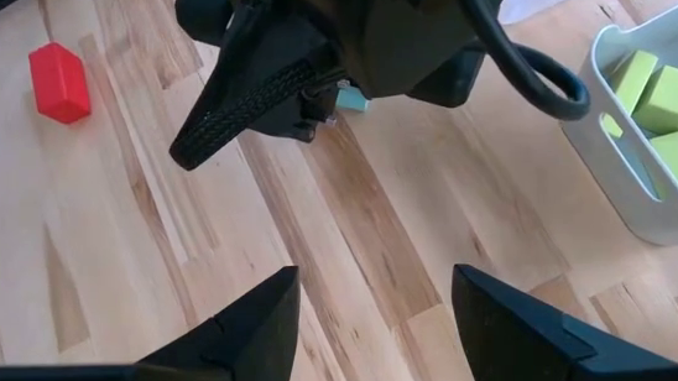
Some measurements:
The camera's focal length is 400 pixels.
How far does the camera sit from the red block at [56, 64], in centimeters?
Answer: 34.9 centimeters or so.
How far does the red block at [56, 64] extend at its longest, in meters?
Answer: About 0.070 meters.
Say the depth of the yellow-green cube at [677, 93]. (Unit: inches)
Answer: Around 10.0 inches.
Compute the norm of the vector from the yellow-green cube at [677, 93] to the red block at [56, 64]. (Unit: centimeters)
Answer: 47.9 centimeters or so.
